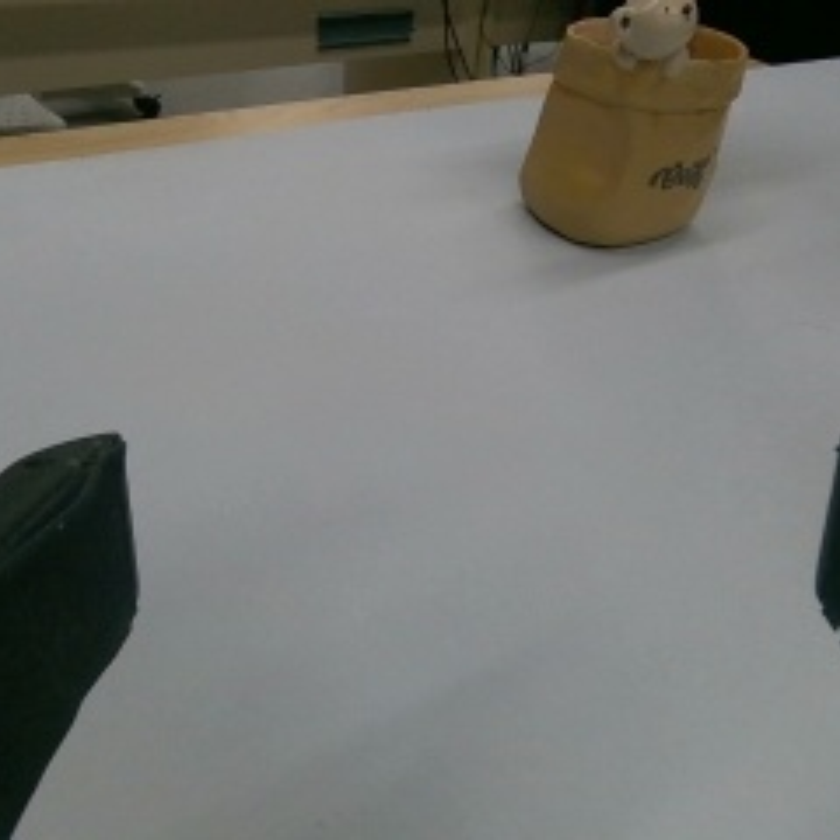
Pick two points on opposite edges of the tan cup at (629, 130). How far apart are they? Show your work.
Physical span ≈ 7.6 cm
Opposite edges: (543, 102), (716, 158)
Span in pixels = √((716 − 543)² + (158 − 102)²) = 182 px
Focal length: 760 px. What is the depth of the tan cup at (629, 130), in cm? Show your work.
Distance from the camera = focal length × physical span / span in pixels = 760 × 7.6 / 182 = 31.7 cm
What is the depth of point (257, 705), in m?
0.160
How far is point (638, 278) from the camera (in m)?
0.313
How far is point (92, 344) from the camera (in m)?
0.252
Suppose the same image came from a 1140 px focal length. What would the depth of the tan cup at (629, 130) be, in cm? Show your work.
Distance from the camera = focal length × physical span / span in pixels = 1140 × 7.6 / 182 = 47.6 cm
